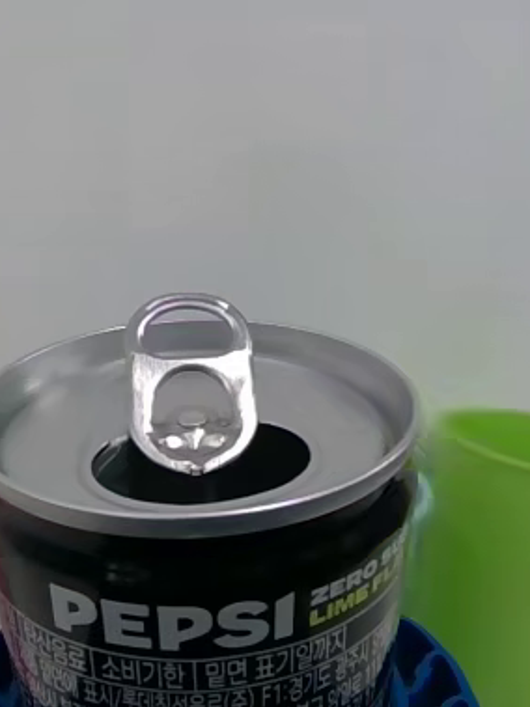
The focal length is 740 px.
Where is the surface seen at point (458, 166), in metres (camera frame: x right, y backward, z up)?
(0.126, -0.496, 0.123)

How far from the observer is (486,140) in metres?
0.502

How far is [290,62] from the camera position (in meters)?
0.422

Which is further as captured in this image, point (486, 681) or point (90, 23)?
point (486, 681)

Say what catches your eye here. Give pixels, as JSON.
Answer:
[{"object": "can", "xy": [196, 603]}]

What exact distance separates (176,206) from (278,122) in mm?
79

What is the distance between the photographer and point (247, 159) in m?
0.420

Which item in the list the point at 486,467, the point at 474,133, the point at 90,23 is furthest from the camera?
the point at 474,133

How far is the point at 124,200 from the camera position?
389 mm

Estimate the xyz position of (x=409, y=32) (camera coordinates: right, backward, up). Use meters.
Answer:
(0.087, -0.457, 0.194)

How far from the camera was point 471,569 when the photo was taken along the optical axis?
0.442 m

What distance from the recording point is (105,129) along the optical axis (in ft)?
1.237

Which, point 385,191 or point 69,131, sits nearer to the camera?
point 69,131

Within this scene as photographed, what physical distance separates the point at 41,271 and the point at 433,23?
285 mm

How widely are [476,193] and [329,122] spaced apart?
0.127 metres

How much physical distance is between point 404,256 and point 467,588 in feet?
0.696

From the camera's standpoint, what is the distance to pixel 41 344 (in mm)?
383

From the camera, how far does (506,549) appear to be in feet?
1.399
